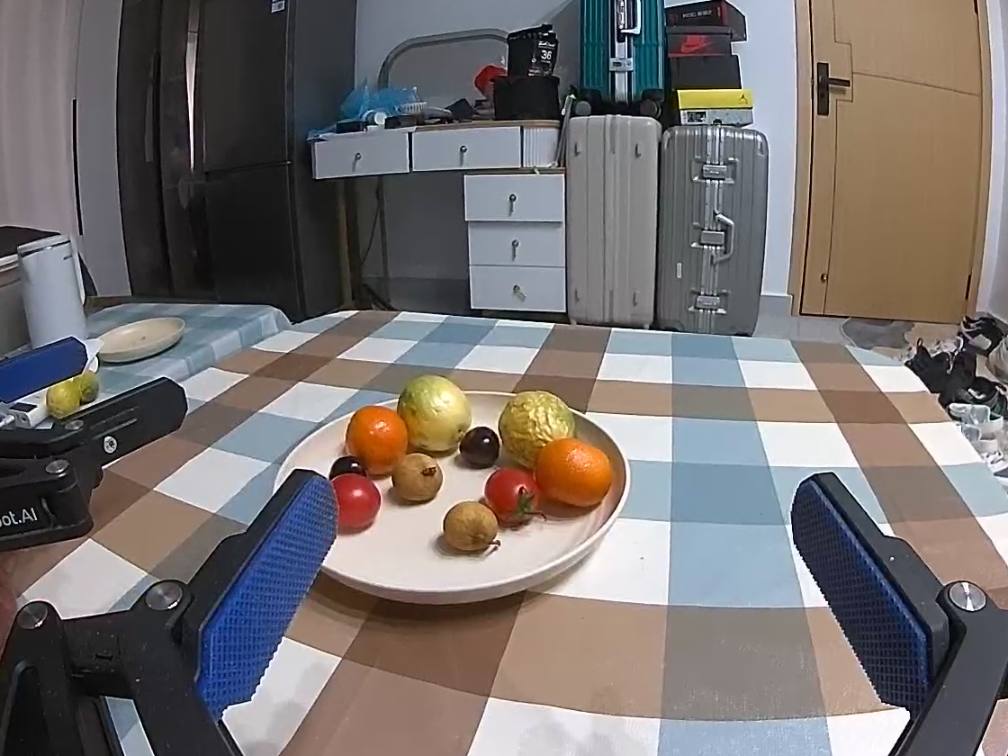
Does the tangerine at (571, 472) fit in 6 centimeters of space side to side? Yes.
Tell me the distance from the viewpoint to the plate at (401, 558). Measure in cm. 25.2 centimeters.
